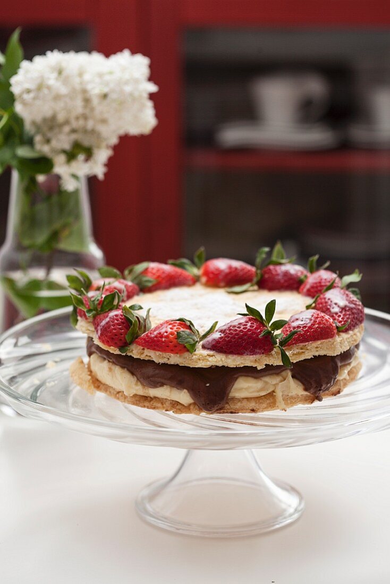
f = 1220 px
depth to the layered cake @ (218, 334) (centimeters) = 85.2
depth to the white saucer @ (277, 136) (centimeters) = 160.4
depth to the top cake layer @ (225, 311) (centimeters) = 93.2
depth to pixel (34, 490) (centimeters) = 93.6
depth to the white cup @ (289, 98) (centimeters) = 159.5
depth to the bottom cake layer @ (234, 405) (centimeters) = 86.4
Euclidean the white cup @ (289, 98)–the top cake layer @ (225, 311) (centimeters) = 72.2
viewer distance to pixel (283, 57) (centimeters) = 158.6
